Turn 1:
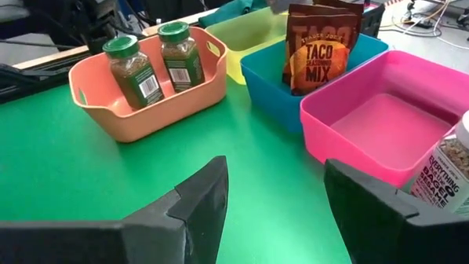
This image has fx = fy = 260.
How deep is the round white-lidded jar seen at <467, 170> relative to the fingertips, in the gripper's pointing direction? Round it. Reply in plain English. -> Looks like 7 cm.
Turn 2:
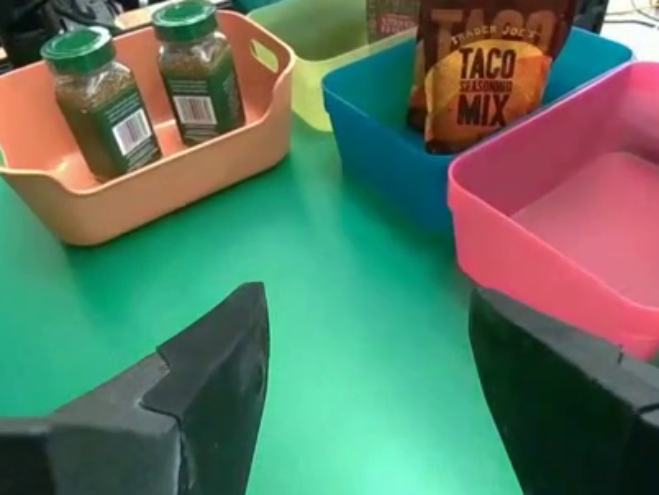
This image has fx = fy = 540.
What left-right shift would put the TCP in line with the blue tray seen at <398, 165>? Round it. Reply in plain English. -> Probably 3 cm right.
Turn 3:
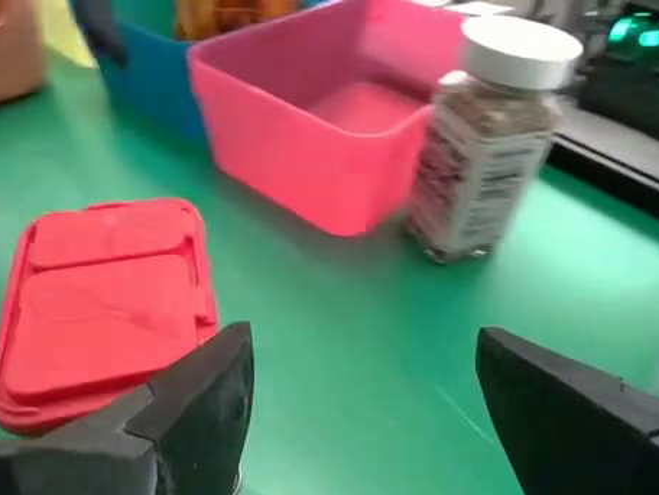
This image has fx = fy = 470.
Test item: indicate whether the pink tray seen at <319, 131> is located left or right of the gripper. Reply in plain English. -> Hmm, left.
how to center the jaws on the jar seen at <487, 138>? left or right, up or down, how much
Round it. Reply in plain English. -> 5 cm right and 4 cm up in the gripper frame.
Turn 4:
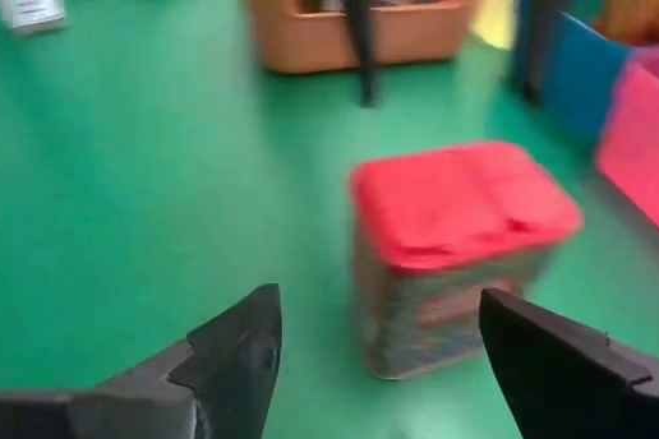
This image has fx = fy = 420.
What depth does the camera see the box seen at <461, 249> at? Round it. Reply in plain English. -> Somewhere near 12 cm.
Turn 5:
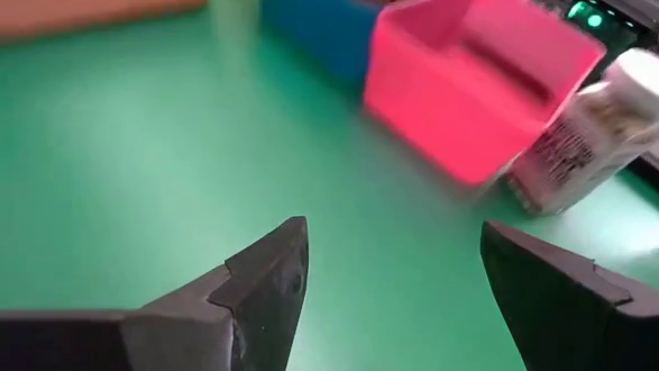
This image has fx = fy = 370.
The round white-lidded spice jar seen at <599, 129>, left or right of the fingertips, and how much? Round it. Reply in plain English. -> It comes to 12 cm right.
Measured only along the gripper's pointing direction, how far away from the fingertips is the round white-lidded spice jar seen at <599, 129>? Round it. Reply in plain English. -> Roughly 10 cm ahead of the tips.
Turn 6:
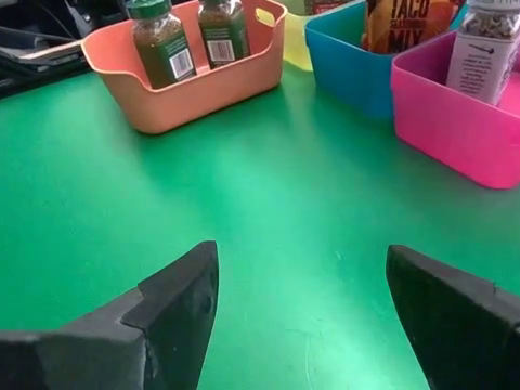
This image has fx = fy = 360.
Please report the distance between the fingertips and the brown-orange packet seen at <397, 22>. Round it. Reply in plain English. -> About 32 cm straight-line.
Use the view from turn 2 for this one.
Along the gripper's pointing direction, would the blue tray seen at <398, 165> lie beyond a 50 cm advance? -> no
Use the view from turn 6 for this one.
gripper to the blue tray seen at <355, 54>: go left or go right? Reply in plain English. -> For the blue tray seen at <355, 54>, it's right.
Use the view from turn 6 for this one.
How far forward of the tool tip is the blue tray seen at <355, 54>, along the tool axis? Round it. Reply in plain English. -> Around 24 cm to go.
